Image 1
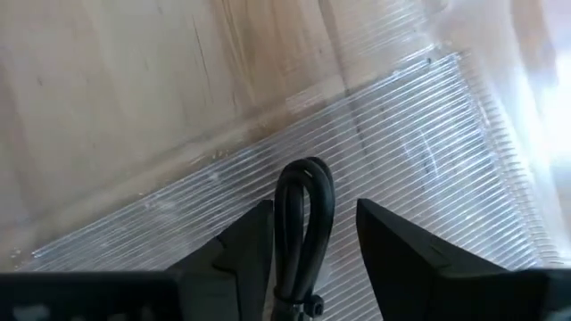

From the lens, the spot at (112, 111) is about 11.1 cm away.
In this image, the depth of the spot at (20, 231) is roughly 10.7 cm.
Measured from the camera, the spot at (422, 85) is 13.0 cm away.
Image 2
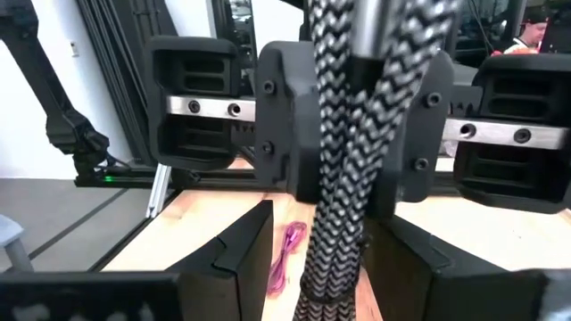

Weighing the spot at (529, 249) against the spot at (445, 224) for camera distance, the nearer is the spot at (529, 249).
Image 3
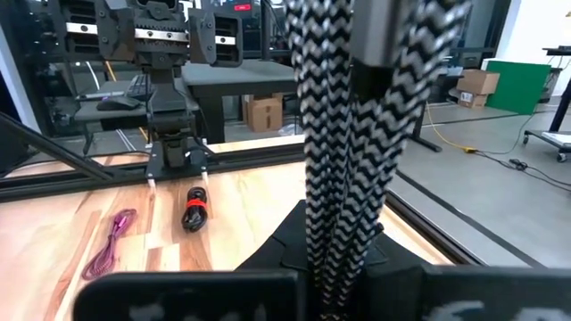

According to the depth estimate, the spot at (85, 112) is 84.2 cm from the camera.
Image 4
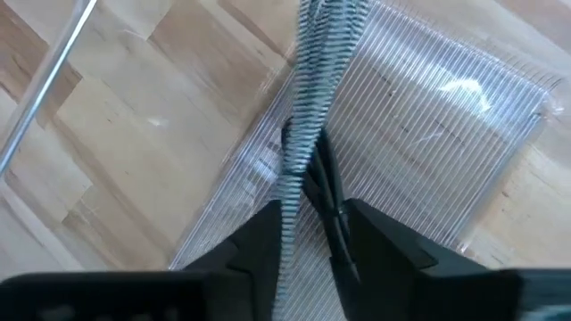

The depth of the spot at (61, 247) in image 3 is 41.8 cm.
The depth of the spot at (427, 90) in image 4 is 14.9 cm.
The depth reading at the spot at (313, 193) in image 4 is 15.3 cm.
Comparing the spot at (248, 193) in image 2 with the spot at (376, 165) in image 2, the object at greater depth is the spot at (248, 193) in image 2.
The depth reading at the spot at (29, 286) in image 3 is 35.6 cm.
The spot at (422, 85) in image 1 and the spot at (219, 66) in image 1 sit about 8.9 cm from each other.
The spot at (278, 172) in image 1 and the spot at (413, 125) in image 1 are 6.4 cm apart.
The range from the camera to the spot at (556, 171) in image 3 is 251.1 cm.
